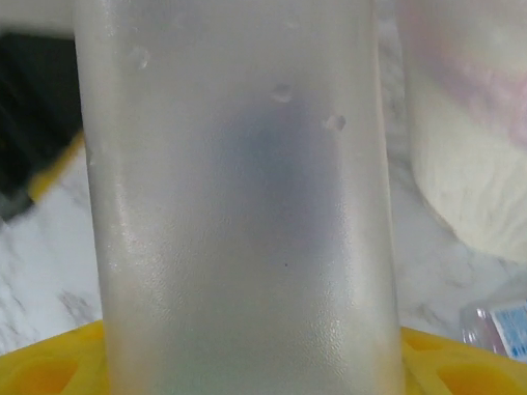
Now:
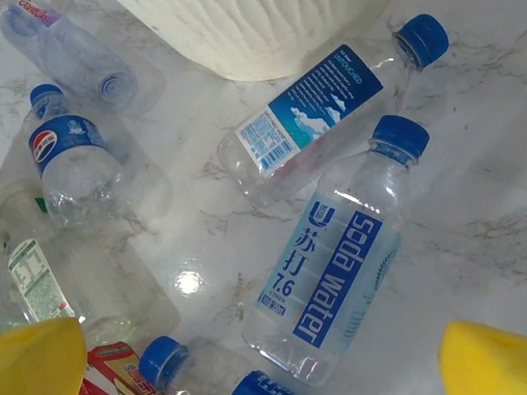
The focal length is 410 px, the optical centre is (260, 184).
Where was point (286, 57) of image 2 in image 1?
out of view
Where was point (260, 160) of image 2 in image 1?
[511, 346]
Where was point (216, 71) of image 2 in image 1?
[459, 233]
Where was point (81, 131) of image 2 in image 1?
hidden
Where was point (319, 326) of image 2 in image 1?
out of view
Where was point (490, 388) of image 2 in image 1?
on the gripper
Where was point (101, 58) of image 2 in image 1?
hidden
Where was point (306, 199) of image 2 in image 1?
hidden
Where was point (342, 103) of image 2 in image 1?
out of view
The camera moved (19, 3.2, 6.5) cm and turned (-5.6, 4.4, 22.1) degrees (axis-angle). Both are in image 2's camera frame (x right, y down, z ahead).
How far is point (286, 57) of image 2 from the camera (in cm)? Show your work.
In image 1: out of view, so can't triangulate
Depth ≈ 29.7 cm
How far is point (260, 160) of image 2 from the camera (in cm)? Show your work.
In image 1: (511, 346)
Lens distortion: small
Corrected for the turn = (511, 346) rotated by (5.6, -4.4, -22.1) degrees = (497, 204)
Parallax in x = 497 - 260 = 237 px
Pixels from centre = 497 - 260 = 237 px
Depth = (focal length * move right - pixels from centre * move ahead) / parallax = (410 * 19 - 237 * 6.5) / 237 = (7790 - 1540.5) / 237 = 6249.5 / 237 = 26.4 cm
